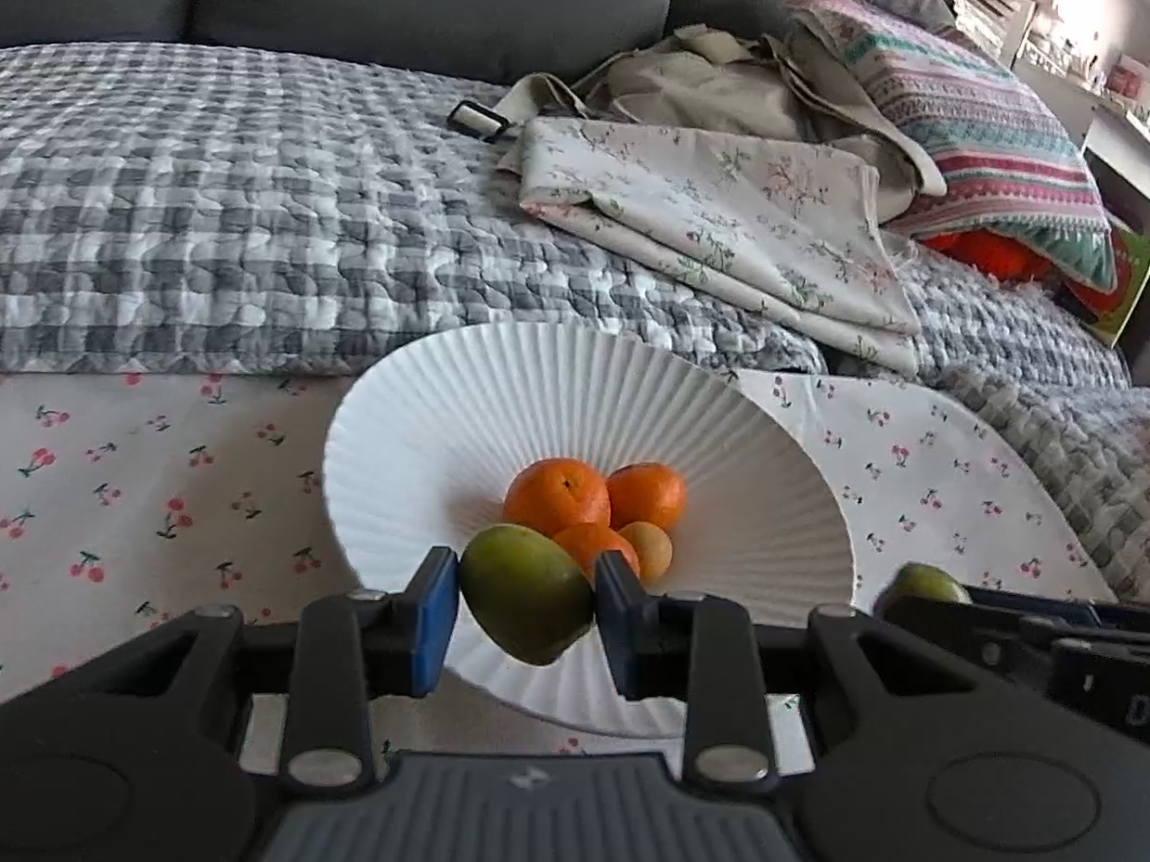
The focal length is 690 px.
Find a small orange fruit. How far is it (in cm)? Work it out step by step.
Location: (560, 492)
Endpoints: (505, 497), (608, 497)
Apparent span = 608 - 505 = 103 px
True span: about 3.9 cm
Distance = focal length * true span / apparent span = 690 * 3.9 / 103 = 26.1 cm
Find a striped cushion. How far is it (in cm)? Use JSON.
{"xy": [1013, 170], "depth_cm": 52.8}
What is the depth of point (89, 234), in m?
0.289
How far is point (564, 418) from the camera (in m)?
0.322
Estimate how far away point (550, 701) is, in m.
0.185
